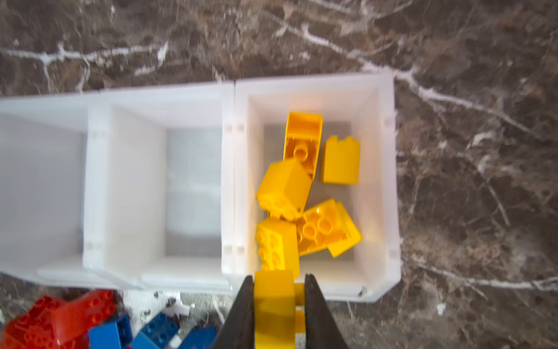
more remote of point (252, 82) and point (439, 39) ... point (439, 39)
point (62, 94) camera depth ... 26.6 cm
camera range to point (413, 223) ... 21.2 cm
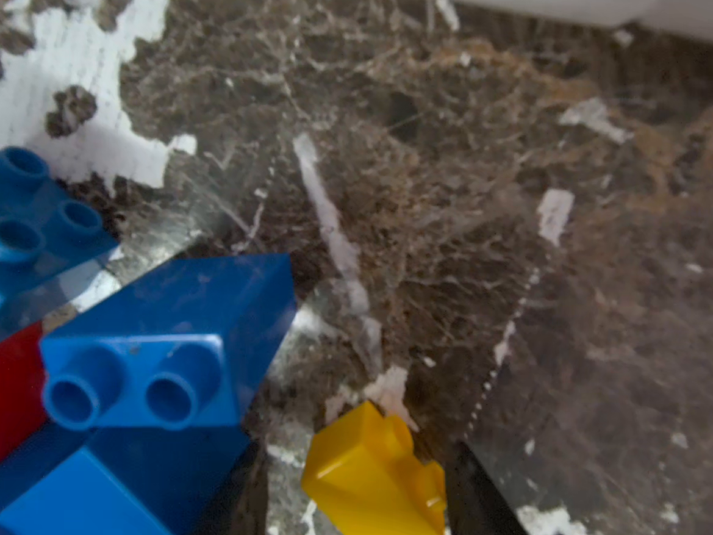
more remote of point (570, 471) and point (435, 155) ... point (570, 471)
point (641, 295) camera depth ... 9.4 cm
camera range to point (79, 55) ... 8.8 cm
